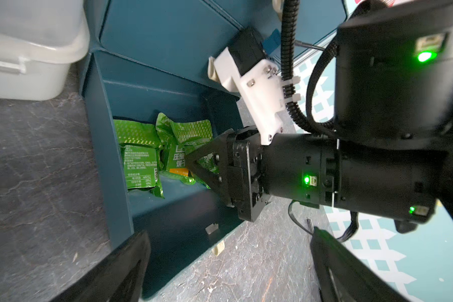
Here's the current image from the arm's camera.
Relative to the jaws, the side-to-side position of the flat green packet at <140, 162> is 0.09 m left.
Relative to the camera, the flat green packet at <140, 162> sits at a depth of 0.18 m.
